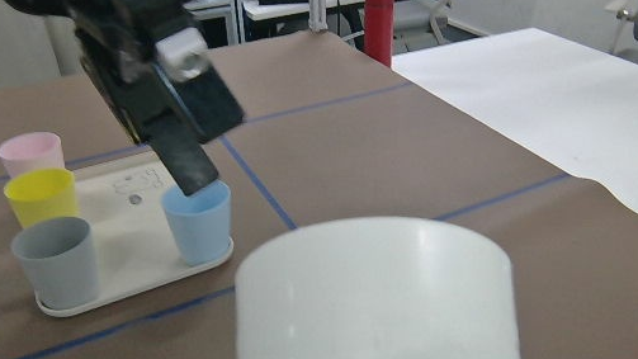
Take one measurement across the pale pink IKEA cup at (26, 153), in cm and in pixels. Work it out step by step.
Actual size ~ 8.0 cm
Edge pixels: (0, 158), (61, 147)
Apparent size = sqrt((61 - 0)**2 + (158 - 147)**2) = 62 px
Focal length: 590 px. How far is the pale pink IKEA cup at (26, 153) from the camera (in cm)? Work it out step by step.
Distance from the camera = focal length * actual size / apparent size = 590 * 8.0 / 62 = 76.1 cm
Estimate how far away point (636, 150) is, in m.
1.107
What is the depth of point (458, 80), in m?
1.415
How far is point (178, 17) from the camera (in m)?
0.295
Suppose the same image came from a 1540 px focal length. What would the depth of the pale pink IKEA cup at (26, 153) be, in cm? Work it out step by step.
Distance from the camera = focal length * actual size / apparent size = 1540 * 8.0 / 62 = 198.7 cm
